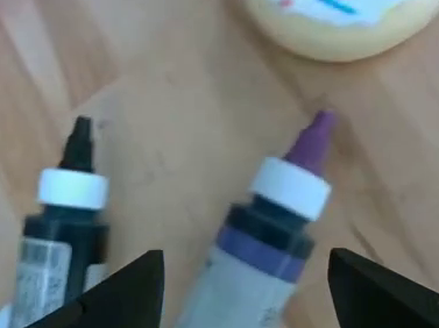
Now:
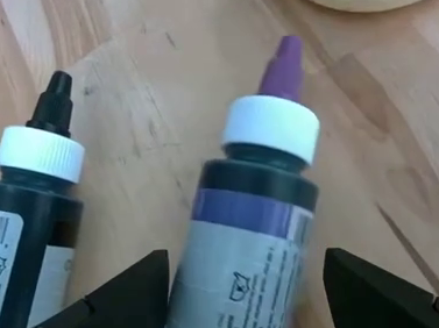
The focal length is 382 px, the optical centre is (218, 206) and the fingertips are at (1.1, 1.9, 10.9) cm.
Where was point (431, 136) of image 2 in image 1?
[386, 165]
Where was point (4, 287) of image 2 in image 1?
[61, 301]
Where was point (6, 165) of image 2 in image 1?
[48, 203]
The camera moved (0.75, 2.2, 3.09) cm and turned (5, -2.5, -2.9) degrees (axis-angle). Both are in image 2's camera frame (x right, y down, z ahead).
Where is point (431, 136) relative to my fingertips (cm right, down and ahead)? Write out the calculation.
In image 1: (386, 165)
Lens distortion: small
With the camera's turn undone = (386, 165) rotated by (-5, 2.5, 2.9) degrees = (407, 207)
Disparity in y = 207 - 136 = 71 px
Pixels from centre = 207 - 206 = 1 px
Depth = (focal length * move down - pixels from centre * move ahead) / disparity = (382 * 2.2 - 1 * 3.09) / 71 = (840.4 - 3.09) / 71 = 837.31 / 71 = 11.8 cm
Right of the camera = (x - centre x) * depth / focal length = (431 - 218) * 11.8 / 382 = 6.6 cm
Down from the camera = (y - centre y) * depth / focal length = (136 - 206) * 11.8 / 382 = -2.2 cm
From the fingertips = (right, down, depth) - fingertips = (6.6, -2.2, 11.8) - (1.1, 1.9, 10.9) = (5.5, -4.1, 0.9) cm
Would closing now pinch that exact spot? no
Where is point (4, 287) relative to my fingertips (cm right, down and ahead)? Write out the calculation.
In image 1: (61, 301)
Lens distortion: small
With the camera's turn undone = (61, 301) rotated by (-5, 2.5, 2.9) degrees = (71, 327)
Disparity in x = 71 - 4 = 67 px
Pixels from centre = 71 - 218 = -147 px
Depth = (focal length * move right - pixels from centre * move ahead) / disparity = (382 * 0.75 - (-147) * 3.09) / 67 = (286.5 - (-454.23)) / 67 = 740.73 / 67 = 11.1 cm
Right of the camera = (x - centre x) * depth / focal length = (4 - 218) * 11.1 / 382 = -6.2 cm
Down from the camera = (y - centre y) * depth / focal length = (287 - 206) * 11.1 / 382 = 2.4 cm
From the fingertips = (right, down, depth) - fingertips = (-6.2, 2.4, 11.1) - (1.1, 1.9, 10.9) = (-7.3, 0.5, 0.2) cm
Would closing now pinch that exact spot? no
